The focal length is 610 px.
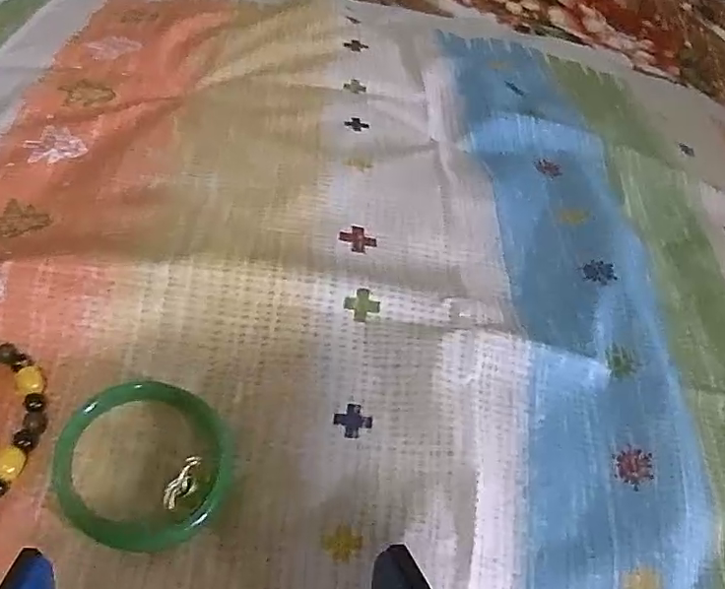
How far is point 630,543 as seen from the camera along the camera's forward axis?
23.9 cm

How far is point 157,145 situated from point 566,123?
0.33 meters

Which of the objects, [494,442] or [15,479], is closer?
[15,479]

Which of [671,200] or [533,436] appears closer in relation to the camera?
[533,436]

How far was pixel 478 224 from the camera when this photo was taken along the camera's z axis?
0.35 metres

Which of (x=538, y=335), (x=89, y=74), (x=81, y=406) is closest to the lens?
(x=81, y=406)

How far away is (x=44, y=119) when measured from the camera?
1.181 feet

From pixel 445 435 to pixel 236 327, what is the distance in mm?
104

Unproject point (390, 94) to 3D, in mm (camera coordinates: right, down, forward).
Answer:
(26, -151, 442)

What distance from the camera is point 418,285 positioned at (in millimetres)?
301

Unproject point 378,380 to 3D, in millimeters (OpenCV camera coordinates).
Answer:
(7, 37, 265)

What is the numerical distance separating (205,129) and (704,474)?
35.4cm

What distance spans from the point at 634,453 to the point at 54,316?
0.28 metres

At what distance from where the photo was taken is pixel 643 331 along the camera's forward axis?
1.053 feet

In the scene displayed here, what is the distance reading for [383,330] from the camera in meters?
0.28

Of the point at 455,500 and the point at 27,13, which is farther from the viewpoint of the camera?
the point at 27,13

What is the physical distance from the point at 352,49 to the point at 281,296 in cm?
28.4

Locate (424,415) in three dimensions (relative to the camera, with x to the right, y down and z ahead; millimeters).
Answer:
(27, 50, 254)

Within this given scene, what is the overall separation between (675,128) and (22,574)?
2.110ft

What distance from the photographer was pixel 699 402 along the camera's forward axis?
304 mm

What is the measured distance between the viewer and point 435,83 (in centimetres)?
47.0

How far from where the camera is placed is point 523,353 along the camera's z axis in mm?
283

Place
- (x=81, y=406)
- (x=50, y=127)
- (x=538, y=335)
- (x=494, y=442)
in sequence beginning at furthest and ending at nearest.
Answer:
(x=50, y=127), (x=538, y=335), (x=494, y=442), (x=81, y=406)
